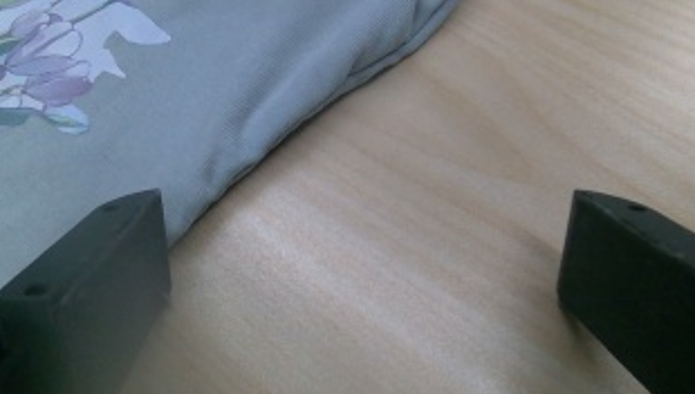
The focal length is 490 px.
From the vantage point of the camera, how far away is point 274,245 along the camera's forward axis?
0.105m

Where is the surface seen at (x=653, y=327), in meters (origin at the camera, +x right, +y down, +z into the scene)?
(0.043, 0.018, 0.071)

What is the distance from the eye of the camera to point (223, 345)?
0.095m

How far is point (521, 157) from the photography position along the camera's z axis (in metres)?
0.119

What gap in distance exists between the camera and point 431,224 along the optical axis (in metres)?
0.109

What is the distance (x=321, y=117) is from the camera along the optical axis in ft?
0.398

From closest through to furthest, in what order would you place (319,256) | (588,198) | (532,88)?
(588,198) → (319,256) → (532,88)

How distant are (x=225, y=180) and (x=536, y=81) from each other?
0.277 ft

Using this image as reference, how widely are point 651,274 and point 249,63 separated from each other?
95 mm

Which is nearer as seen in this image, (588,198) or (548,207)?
(588,198)

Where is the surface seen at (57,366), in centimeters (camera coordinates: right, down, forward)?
(-3.5, 2.1, 5.8)

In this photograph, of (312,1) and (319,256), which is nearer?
(319,256)

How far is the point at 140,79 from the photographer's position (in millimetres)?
122

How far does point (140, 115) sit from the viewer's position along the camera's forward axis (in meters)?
0.117

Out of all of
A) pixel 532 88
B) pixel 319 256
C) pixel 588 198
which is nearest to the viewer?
pixel 588 198

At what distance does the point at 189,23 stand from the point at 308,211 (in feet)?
0.216

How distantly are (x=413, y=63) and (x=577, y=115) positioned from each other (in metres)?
0.043

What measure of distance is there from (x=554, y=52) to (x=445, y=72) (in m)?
0.032

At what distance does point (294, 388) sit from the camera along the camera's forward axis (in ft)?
0.302

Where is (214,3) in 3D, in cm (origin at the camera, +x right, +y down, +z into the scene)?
(-3.8, -5.5, 13.5)

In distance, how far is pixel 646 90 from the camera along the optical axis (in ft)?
0.427

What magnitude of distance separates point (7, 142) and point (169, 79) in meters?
0.041

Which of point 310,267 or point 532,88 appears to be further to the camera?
point 532,88
